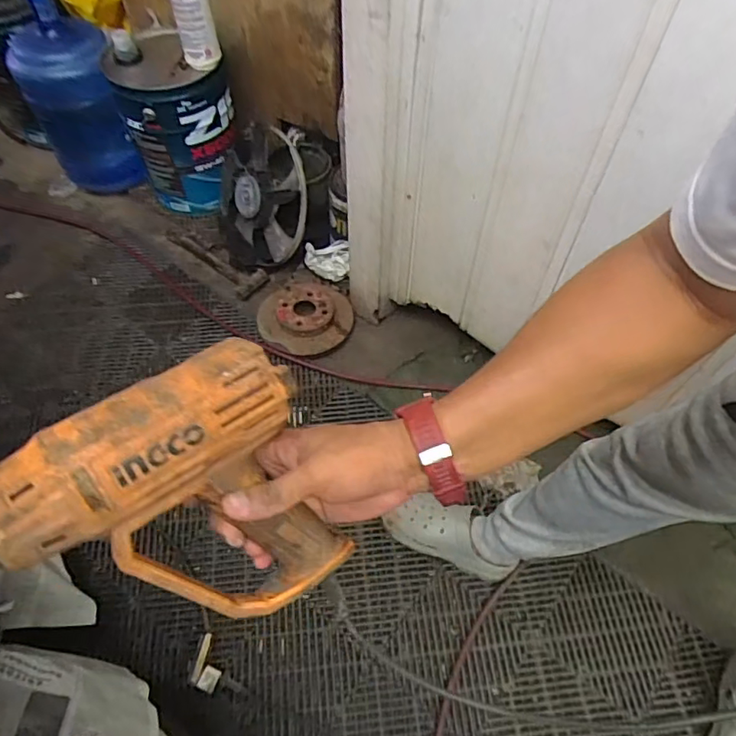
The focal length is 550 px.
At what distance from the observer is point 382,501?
1.297 ft

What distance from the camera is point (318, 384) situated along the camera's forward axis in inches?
51.06

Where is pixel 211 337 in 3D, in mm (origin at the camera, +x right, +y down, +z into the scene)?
(-391, -77, 1373)

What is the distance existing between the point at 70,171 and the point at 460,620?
1567 millimetres

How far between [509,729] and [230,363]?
89.2cm

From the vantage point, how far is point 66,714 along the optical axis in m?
0.501

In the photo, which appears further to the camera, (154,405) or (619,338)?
(619,338)

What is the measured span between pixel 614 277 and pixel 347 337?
1.005 meters

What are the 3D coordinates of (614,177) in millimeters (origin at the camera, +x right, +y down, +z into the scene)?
(356, -275, 794)

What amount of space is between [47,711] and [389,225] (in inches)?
36.93

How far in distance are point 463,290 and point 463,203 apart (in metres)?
0.239

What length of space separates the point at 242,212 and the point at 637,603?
123.2cm

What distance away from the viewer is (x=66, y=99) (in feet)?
4.490

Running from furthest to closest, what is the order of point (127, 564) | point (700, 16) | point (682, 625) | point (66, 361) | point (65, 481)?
point (66, 361)
point (682, 625)
point (700, 16)
point (127, 564)
point (65, 481)

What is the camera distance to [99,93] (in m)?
1.315

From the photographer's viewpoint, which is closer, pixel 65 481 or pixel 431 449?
pixel 65 481

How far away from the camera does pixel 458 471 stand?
1.285 feet

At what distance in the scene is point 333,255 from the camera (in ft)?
4.627

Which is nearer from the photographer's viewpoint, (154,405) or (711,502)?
(154,405)

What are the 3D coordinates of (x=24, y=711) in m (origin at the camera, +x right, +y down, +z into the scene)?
(-0.299, 0.300, 0.479)

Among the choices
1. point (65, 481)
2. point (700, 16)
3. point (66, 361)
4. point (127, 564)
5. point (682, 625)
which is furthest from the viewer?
point (66, 361)

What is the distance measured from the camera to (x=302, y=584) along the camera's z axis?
400mm

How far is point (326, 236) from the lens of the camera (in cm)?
141.4
